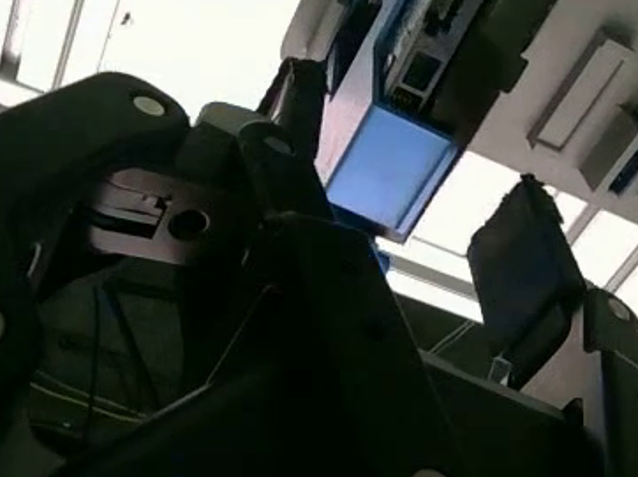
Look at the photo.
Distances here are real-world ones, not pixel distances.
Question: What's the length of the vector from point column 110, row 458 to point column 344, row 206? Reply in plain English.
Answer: Going straight from point column 110, row 458 to point column 344, row 206 covers 10.6 cm.

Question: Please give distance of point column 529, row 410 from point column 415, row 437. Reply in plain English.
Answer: A straight line from point column 529, row 410 to point column 415, row 437 would be 2.9 cm long.

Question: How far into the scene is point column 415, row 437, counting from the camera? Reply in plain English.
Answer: In camera coordinates, point column 415, row 437 has a depth of 6.9 cm.

